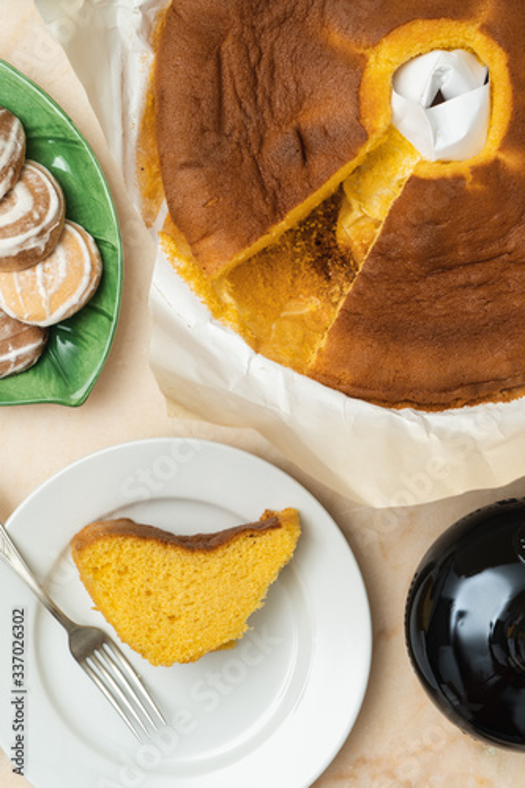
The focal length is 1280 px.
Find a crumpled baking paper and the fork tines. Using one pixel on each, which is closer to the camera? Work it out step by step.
Crumpled baking paper: at (453, 107), depth ≈ 56.1 cm
Fork tines: at (123, 689), depth ≈ 65.3 cm
Comparison: 56.1 < 65.3
Closer: crumpled baking paper
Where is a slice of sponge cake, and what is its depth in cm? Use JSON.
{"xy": [182, 580], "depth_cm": 64.5}
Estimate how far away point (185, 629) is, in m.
0.643
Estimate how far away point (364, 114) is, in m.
0.564
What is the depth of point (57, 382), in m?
0.645
